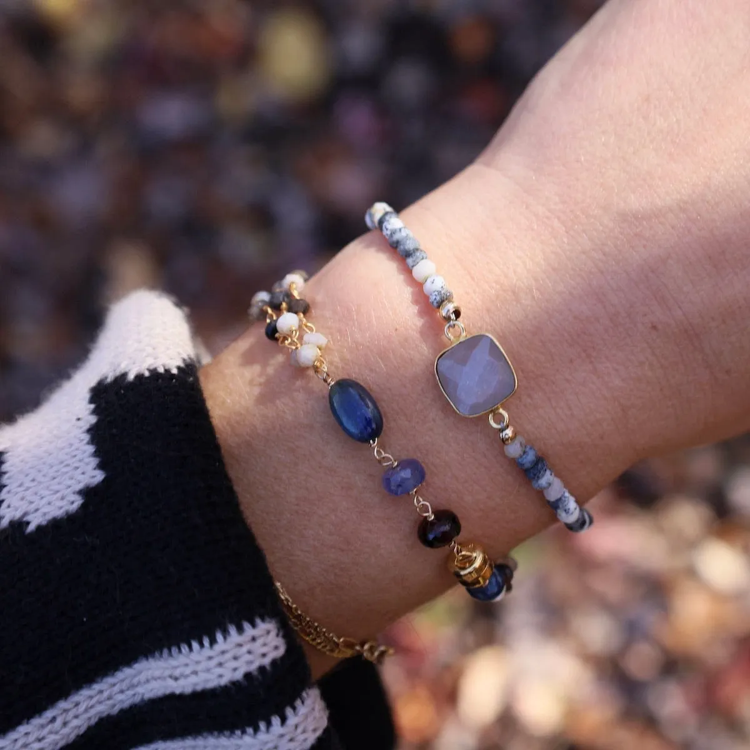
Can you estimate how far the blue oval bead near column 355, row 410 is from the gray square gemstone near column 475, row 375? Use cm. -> 1.8 centimetres
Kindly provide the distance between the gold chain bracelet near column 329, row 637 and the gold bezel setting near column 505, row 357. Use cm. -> 5.2 centimetres
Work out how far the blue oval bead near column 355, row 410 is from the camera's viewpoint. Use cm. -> 16.4 centimetres
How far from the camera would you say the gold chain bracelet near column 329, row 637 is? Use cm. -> 17.6 centimetres
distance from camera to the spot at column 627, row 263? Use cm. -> 16.6 centimetres
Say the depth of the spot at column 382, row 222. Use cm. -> 17.8 centimetres
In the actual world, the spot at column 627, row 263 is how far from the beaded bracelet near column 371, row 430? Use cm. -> 4.5 centimetres
